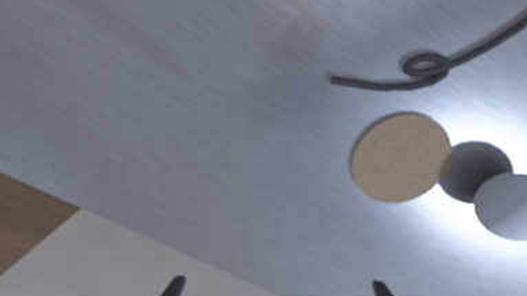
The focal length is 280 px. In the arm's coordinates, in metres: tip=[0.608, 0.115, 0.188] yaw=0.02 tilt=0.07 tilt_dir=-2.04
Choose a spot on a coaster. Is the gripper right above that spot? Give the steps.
Coaster: pixel (402, 157)
Spot straight below the gripper: (285, 166)
Error right in the picture ~ 0.109 m
Error up in the picture ~ 0.014 m
Picture right, in the arm's axes = (cos(yaw), sin(yaw)) = (cos(0.02), sin(0.02)) = (1.000, 0.020)
Picture up, in the arm's axes = (-sin(yaw), cos(yaw)) = (-0.020, 1.000)
Move = error right * picture right + error up * picture up = 0.109 * (1.000, 0.020) + 0.014 * (-0.020, 1.000) = (0.109, 0.016) m
Target = tip + move = (0.608, 0.115) + (0.109, 0.016) = (0.717, 0.131) m
Distance to move = sqrt(0.109**2 + 0.016**2) = 0.110 m
Lined up (within 0.02 m)? 0.110 >= 0.02, so no
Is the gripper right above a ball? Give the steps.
Ball: pixel (518, 207)
Spot straight below the gripper: (285, 166)
Error right in the picture ~ 0.189 m
Error up in the picture ~ -0.007 m
Picture right, in the arm's axes = (cos(yaw), sin(yaw)) = (cos(0.02), sin(0.02)) = (1.000, 0.020)
Picture up, in the arm's axes = (-sin(yaw), cos(yaw)) = (-0.020, 1.000)
Move = error right * picture right + error up * picture up = 0.189 * (1.000, 0.020) + (-0.007) * (-0.020, 1.000) = (0.189, -0.003) m
Target = tip + move = (0.608, 0.115) + (0.189, -0.003) = (0.797, 0.112) m
Distance to move = sqrt(0.189**2 + (-0.003)**2) = 0.189 m
Lined up (within 0.02 m)? 0.189 >= 0.02, so no
